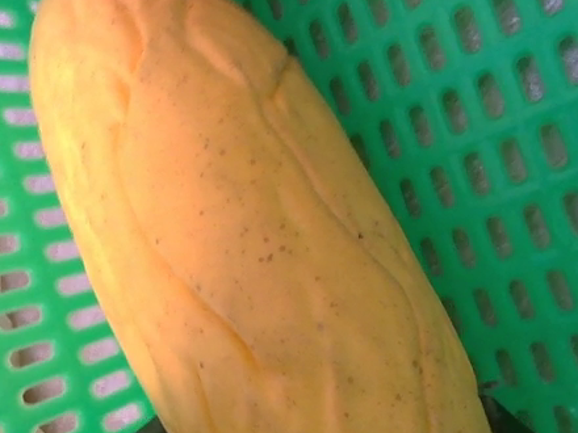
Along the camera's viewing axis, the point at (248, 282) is 6.9 cm out.
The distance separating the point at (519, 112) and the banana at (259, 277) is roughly 5.4 cm.
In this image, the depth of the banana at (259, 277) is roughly 6.9 cm.
